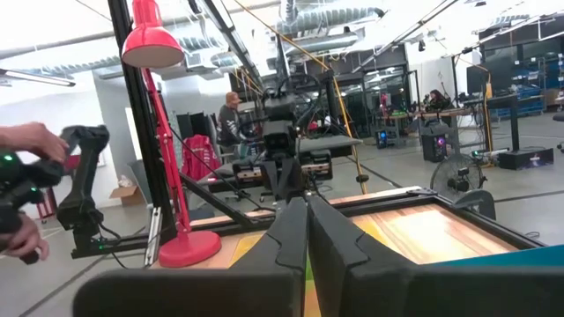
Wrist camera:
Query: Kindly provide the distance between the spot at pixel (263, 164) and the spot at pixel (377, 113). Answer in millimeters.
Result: 5980 millimeters.
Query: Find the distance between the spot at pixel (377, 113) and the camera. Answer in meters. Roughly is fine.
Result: 6.01 meters.
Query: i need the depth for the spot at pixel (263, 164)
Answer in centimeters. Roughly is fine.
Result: 50 centimeters.
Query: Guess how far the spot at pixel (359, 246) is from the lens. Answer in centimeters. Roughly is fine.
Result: 7 centimeters.
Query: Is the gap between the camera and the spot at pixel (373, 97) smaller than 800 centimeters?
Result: Yes.
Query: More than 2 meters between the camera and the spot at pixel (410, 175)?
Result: Yes.
